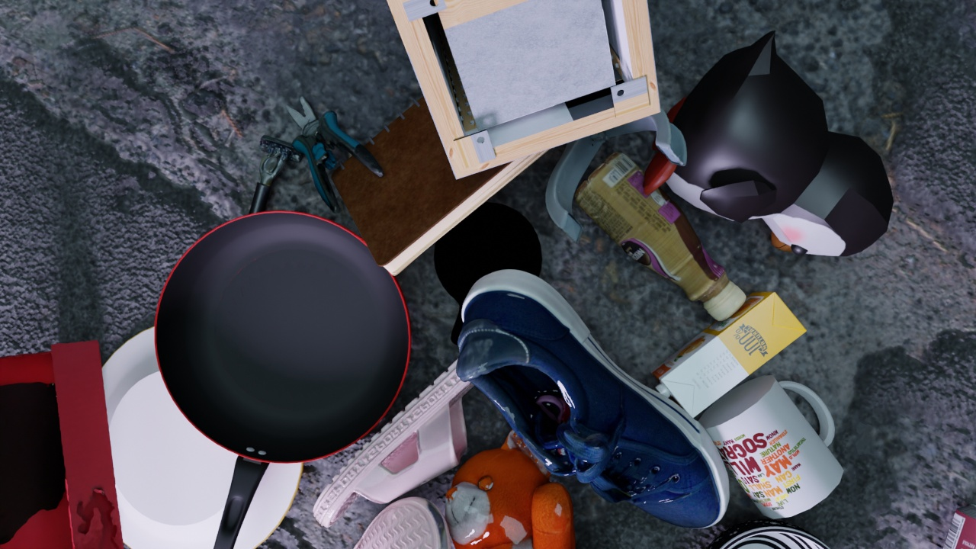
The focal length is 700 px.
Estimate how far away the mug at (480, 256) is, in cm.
59.3
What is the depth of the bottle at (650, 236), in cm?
59.8
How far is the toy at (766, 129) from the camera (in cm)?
55.2
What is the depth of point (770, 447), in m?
0.548
